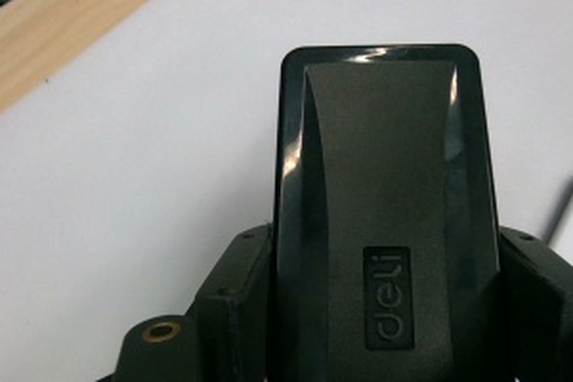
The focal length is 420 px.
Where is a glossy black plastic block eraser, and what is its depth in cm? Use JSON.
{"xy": [392, 381], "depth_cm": 7.1}
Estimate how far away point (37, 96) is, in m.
0.209
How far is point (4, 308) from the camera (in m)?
0.164
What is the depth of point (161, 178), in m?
0.190
